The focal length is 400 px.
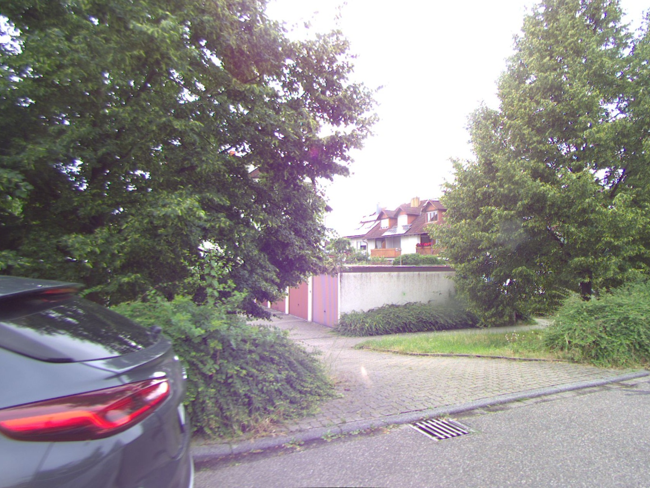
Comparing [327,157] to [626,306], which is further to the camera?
[626,306]

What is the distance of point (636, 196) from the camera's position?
9.15 m

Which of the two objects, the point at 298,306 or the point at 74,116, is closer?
the point at 74,116

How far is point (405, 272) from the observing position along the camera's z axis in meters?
17.0

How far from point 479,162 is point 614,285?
4.58 metres

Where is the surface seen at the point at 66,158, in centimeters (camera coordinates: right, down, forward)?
(-330, -104, 529)

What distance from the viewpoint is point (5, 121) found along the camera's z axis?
5.68 metres

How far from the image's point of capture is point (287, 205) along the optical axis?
7.81 meters

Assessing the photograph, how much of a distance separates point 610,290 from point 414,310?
27.6ft

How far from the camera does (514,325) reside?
49.3 ft

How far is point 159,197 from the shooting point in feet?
15.6

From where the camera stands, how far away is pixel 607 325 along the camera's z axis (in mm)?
6512

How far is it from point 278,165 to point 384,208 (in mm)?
50988

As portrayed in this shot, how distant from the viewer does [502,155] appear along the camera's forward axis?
10063 mm

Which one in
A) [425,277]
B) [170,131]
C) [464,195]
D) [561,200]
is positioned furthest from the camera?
[425,277]

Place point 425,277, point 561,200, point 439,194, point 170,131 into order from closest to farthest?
point 170,131 < point 561,200 < point 439,194 < point 425,277

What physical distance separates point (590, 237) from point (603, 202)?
1.56m

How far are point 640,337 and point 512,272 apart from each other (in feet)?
14.2

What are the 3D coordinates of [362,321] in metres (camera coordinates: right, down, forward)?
(1.38, 2.74, 14.77)

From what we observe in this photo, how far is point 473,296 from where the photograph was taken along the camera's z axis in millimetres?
14211

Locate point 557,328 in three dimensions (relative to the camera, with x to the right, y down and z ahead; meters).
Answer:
(4.11, 1.44, 6.86)

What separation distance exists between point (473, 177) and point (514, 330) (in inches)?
257

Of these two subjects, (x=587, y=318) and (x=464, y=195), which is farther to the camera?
(x=464, y=195)
